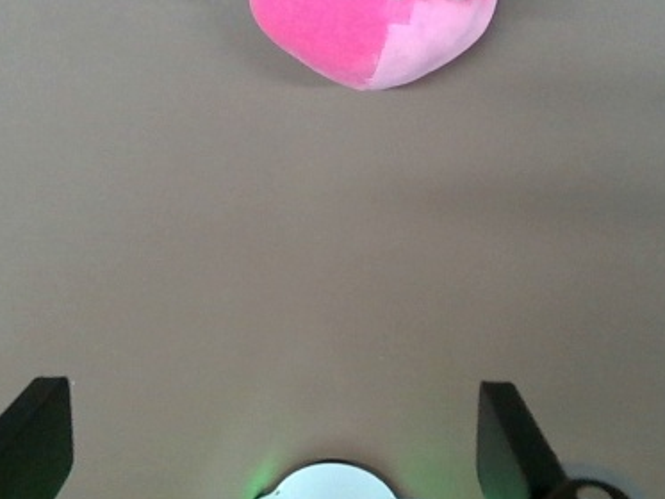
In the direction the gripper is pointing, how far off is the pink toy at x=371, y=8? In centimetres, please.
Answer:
Roughly 29.8 cm
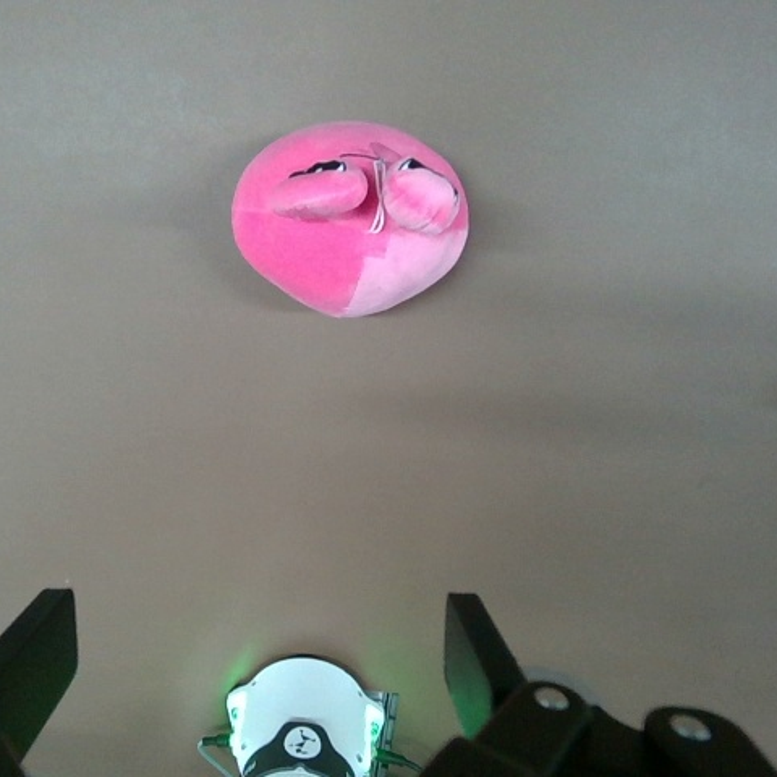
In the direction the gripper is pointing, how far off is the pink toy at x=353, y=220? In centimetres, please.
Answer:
Roughly 26.6 cm
